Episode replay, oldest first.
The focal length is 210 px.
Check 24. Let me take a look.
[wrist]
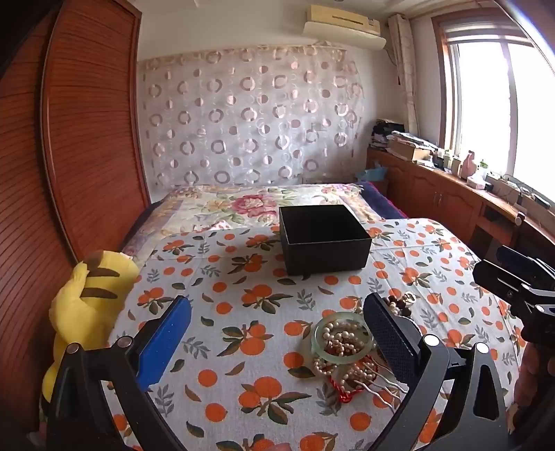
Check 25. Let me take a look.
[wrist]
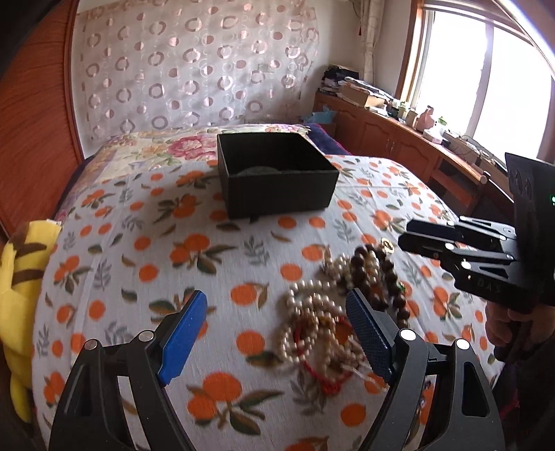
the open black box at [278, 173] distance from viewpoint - 8.1 in.
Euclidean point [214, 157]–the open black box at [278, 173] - 32.8 in.
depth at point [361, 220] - 10.4 in.
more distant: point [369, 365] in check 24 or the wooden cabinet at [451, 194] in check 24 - The wooden cabinet at [451, 194] in check 24.
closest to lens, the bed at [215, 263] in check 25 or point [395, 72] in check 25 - The bed at [215, 263] in check 25.
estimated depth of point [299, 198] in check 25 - 9.5 in.
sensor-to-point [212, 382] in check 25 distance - 4.7 in.
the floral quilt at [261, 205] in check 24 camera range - 48.2 in.
